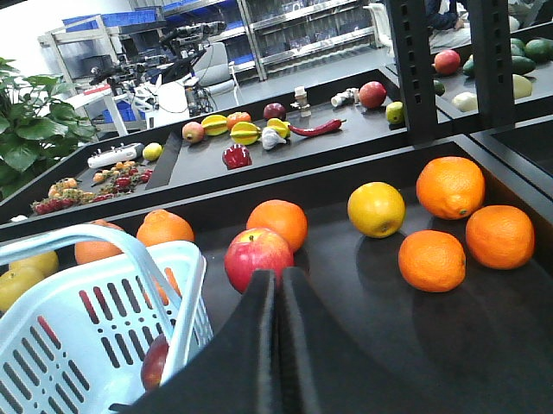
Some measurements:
Work out how far the spot at pixel [256, 135] is from the spot at pixel [160, 235]. Use centimetres.
Answer:
63.6 centimetres.
Work out how far the spot at pixel [381, 120] is from the spot at pixel [494, 262]. Use centimetres.
Answer:
73.7 centimetres.
Work out how far the spot at pixel [377, 101] is from the spot at pixel [86, 268]. Use centimetres.
Answer:
100.4 centimetres.
Tell me the distance from the camera to the spot at pixel [381, 120]. Use centimetres.
Answer:
117.3 centimetres.
Is the spot at pixel [160, 235] or the spot at pixel [256, 135] the nearer one?
Answer:
The spot at pixel [160, 235].
Of the spot at pixel [377, 101] and the spot at pixel [86, 268], which sits deeper in the scene?
Answer:
The spot at pixel [377, 101].
